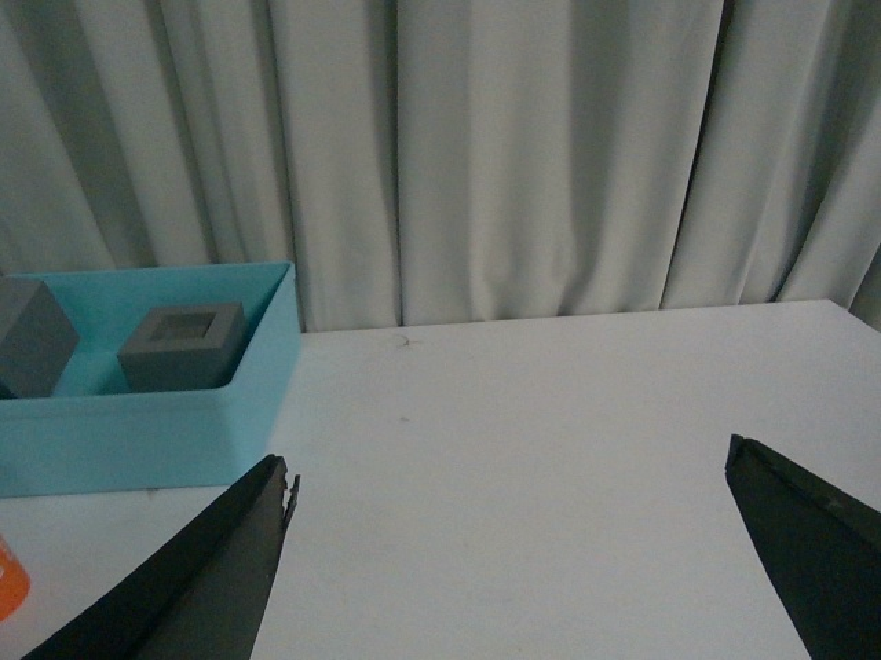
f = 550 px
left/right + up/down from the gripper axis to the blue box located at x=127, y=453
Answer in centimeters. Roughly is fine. left 25 / down 22
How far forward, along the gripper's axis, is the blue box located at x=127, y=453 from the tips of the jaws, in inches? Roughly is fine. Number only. 10
